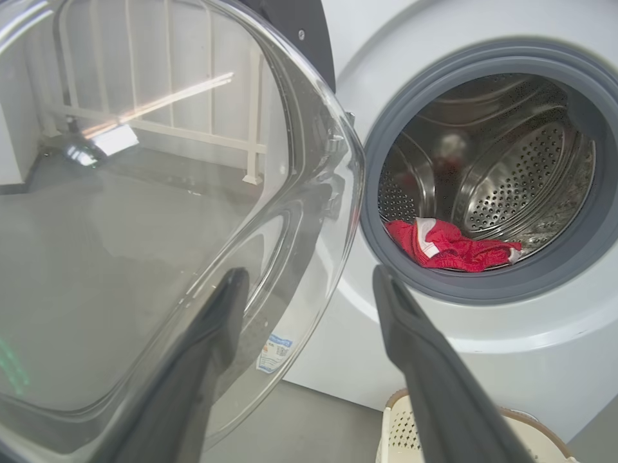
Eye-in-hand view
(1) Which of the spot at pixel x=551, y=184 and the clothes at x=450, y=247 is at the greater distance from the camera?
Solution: The farther one is the spot at pixel x=551, y=184.
